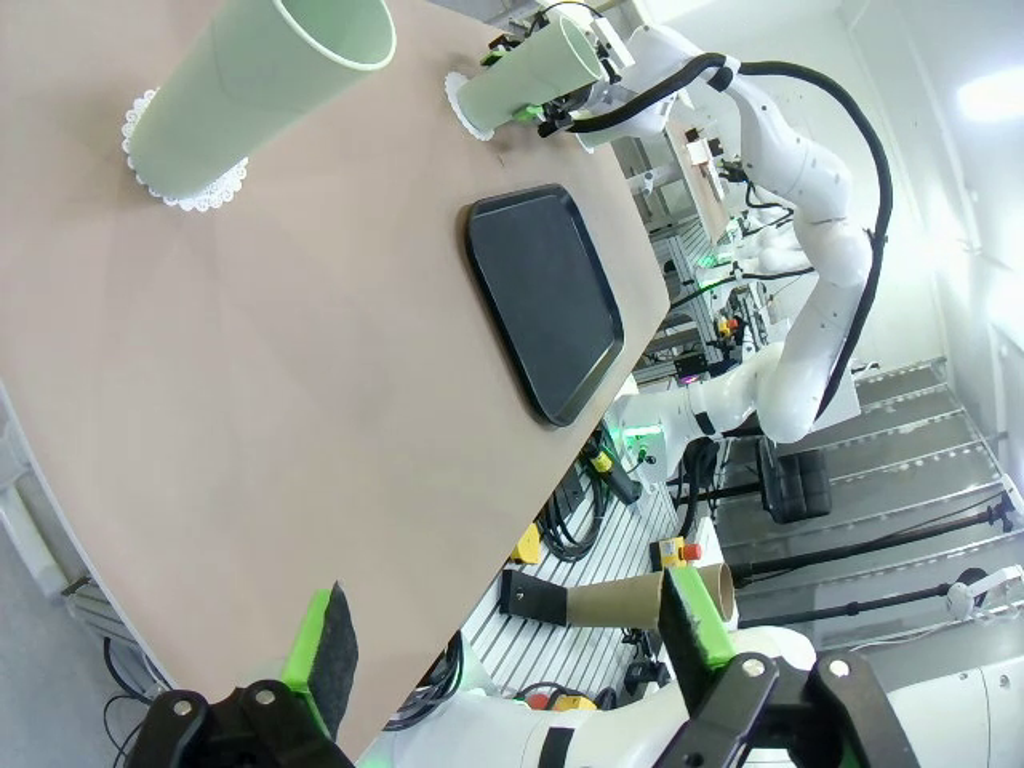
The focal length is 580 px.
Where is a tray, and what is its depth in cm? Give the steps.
Location: (544, 295)
Edge pixels: (505, 195), (591, 395)
Span in pixels = √((591 - 505)² + (395 - 195)²) = 218 px
True span ≈ 26.5 cm
Distance = focal length × true span / span in pixels = 580 × 26.5 / 218 = 70.5 cm
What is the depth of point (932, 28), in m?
2.439
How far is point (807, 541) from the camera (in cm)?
372.6
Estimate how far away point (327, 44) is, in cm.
26.4
